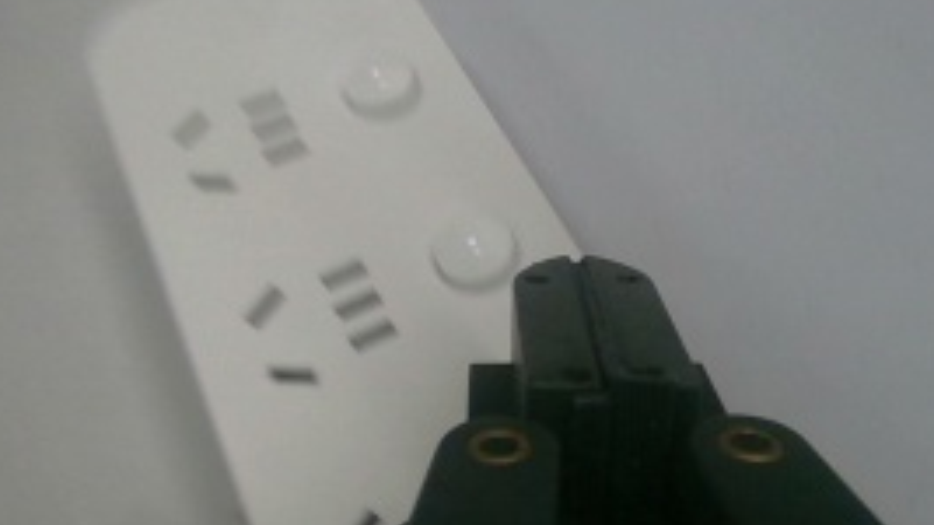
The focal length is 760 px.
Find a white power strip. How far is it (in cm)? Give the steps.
Location: (348, 211)
Edges: (173, 301), (526, 175)
Size in pixels = sqrt((526 - 173)^2 + (301 - 175)^2) = 375 px
Actual size: about 6.6 cm
Distance = focal length * actual size / size in pixels = 760 * 6.6 / 375 = 13.4 cm
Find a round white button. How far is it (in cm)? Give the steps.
Location: (473, 246)
Edges: (432, 253), (515, 253)
Size in pixels = 515 - 432 = 83 px
Actual size: about 1.5 cm
Distance = focal length * actual size / size in pixels = 760 * 1.5 / 83 = 13.7 cm
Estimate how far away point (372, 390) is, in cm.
12.3
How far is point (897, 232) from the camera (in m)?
0.174
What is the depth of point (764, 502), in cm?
6.3
